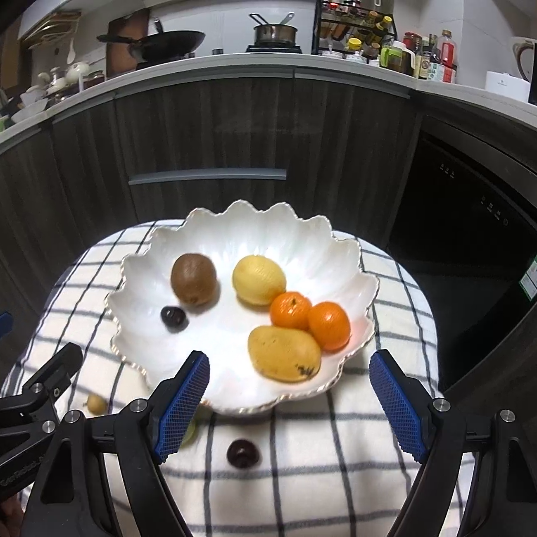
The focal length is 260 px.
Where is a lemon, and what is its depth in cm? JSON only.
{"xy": [258, 278], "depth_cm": 26.7}
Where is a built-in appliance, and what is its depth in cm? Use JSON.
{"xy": [483, 234], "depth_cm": 40.3}
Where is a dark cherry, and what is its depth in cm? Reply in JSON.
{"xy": [242, 452], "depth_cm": 17.1}
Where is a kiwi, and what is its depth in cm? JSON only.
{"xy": [194, 273], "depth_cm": 26.8}
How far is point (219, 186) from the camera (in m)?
0.794
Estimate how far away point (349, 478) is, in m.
0.172
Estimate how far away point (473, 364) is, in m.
0.420
